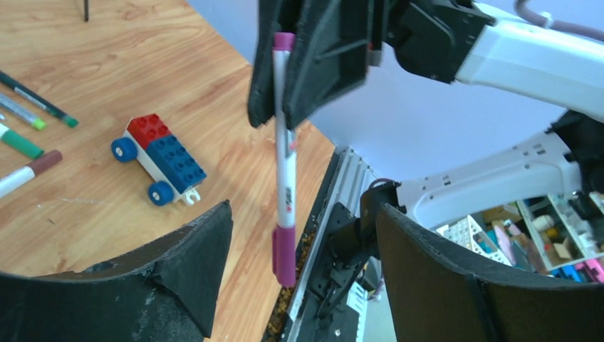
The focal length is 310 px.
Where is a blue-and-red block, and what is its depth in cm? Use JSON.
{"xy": [156, 139], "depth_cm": 33.8}
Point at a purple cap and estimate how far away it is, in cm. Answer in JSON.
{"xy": [283, 234], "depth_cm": 17.2}
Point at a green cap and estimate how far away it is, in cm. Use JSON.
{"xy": [38, 124], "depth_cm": 30.1}
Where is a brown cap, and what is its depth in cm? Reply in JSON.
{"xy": [51, 158], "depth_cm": 29.1}
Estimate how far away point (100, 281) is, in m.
0.055
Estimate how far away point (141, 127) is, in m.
0.333
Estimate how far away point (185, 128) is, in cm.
43.6
